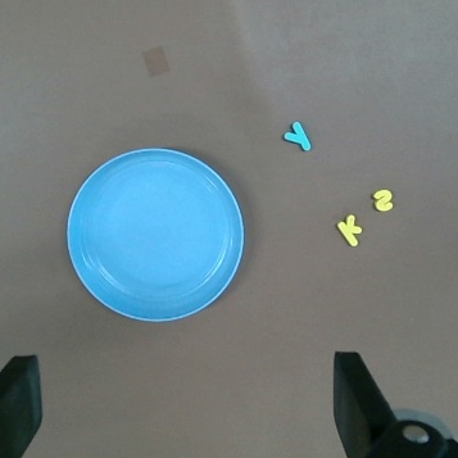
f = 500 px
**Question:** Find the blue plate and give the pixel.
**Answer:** (155,234)

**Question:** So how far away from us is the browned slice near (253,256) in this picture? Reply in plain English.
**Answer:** There isn't a browned slice in this view.

